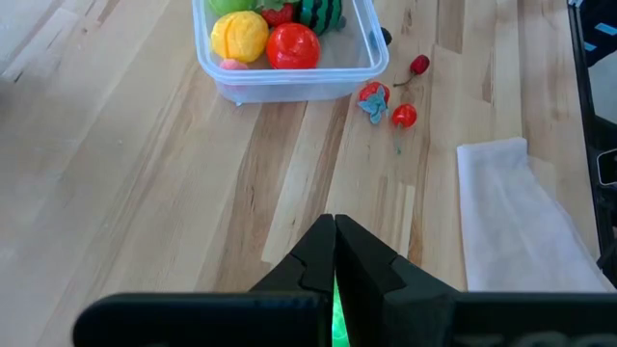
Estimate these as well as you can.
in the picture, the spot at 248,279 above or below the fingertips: below
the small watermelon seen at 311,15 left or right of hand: left
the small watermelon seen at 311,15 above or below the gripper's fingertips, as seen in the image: above
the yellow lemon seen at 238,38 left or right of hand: left
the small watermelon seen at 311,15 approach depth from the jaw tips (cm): 27.2
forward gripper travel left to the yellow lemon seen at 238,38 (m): 0.238
